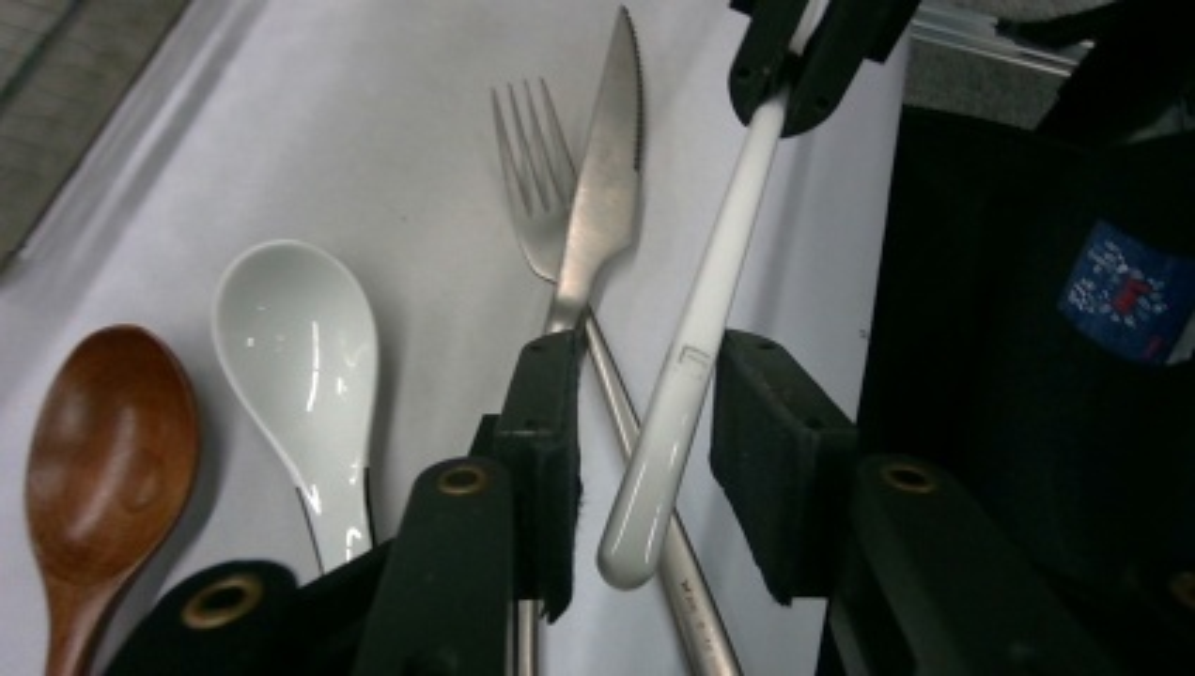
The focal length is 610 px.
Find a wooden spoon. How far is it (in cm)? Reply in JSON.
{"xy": [105, 452], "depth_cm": 15.5}
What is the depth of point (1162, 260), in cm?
23.6
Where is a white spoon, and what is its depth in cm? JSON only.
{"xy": [297, 350], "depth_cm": 17.0}
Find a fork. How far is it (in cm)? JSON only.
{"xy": [528, 170], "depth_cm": 20.8}
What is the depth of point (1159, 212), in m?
0.24
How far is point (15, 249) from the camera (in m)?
0.18
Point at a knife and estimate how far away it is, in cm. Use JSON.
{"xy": [607, 156], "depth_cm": 20.2}
